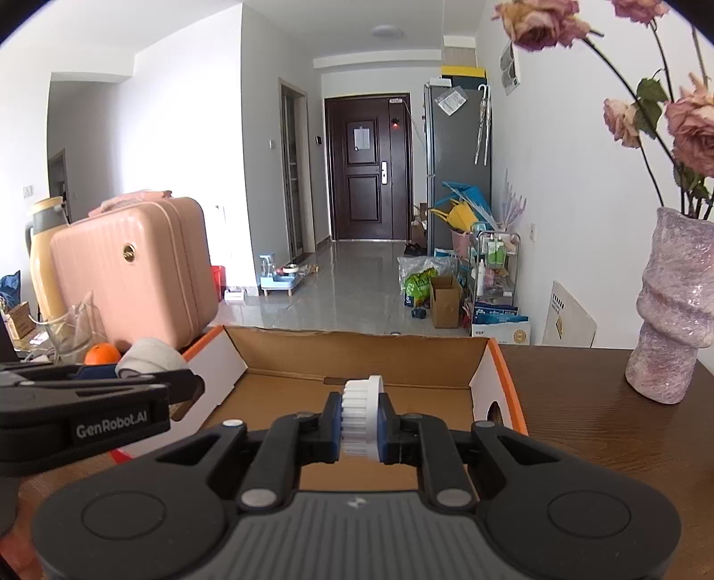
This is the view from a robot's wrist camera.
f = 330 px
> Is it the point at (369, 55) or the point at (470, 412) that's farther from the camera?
the point at (369, 55)
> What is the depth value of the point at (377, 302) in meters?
2.66m
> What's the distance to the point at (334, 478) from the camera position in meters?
0.27m
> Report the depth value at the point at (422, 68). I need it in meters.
3.39m
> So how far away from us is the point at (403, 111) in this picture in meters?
3.80m
